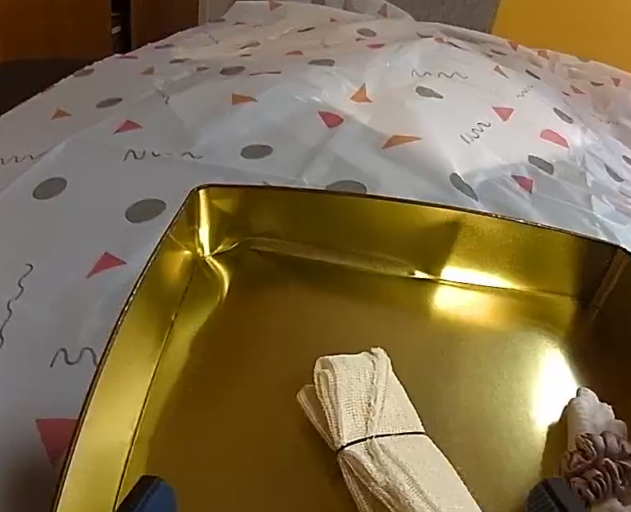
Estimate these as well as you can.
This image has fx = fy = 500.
I'm wondering how far the surface at <18, 504> is from the surface at <144, 337>.
Answer: 100 mm.
Using depth, how far is the surface at <464, 24> from the surface at <523, 486>?
Answer: 918 mm.
Quick one: depth of the surface at <175, 489>?
Answer: 191 mm.
Measured from the camera, is the surface at <464, 24> farther than the surface at <144, 337>? True or false?
Answer: True.
